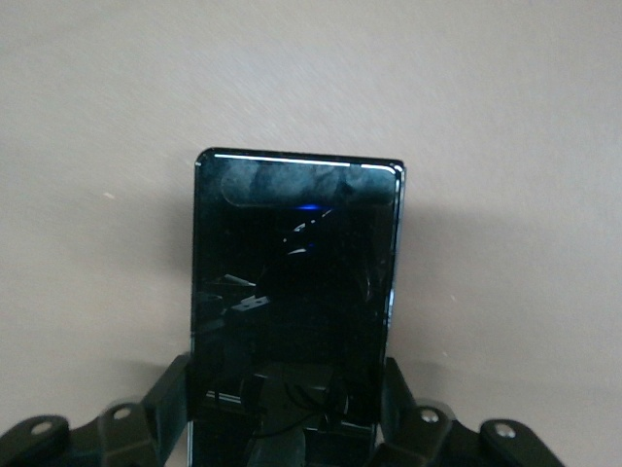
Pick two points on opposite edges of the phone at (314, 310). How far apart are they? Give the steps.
Real span ≈ 6.9 cm
Opposite edges: (193, 306), (390, 313)
Span in pixels = sqrt((390 - 193)^2 + (313 - 306)^2) = 197 px
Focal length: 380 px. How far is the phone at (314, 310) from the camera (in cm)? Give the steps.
Depth = focal length * real span / span in pixels = 380 * 6.9 / 197 = 13.3 cm
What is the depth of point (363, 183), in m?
0.122
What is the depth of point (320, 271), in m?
0.127
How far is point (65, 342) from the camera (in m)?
0.150
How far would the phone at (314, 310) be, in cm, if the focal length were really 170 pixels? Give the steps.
Depth = focal length * real span / span in pixels = 170 * 6.9 / 197 = 6.0 cm
